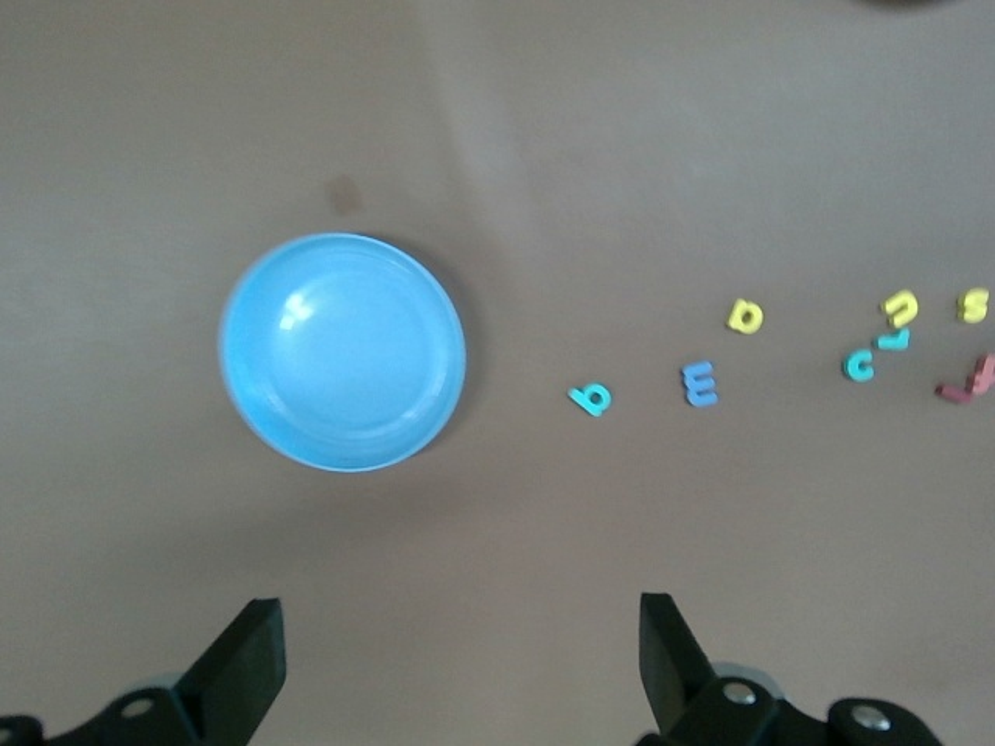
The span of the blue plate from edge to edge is 19.9cm.
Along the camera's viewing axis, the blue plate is 51.2cm out.
